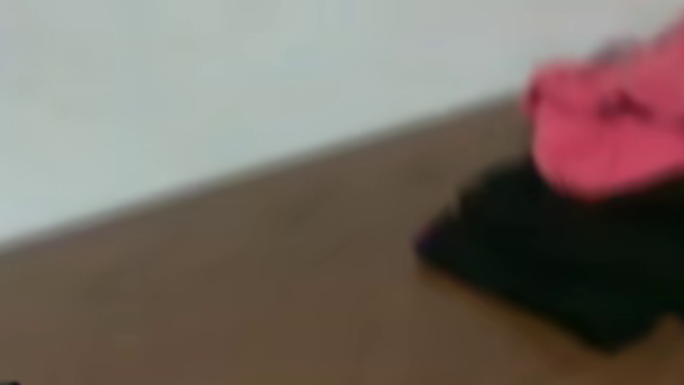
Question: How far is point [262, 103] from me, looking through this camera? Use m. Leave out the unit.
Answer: 0.626

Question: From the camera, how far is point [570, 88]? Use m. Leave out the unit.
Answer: 0.549

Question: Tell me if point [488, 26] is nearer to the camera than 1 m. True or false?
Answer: true

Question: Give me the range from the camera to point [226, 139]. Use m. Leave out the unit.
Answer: 0.636

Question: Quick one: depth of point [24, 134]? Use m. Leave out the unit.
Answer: 0.617

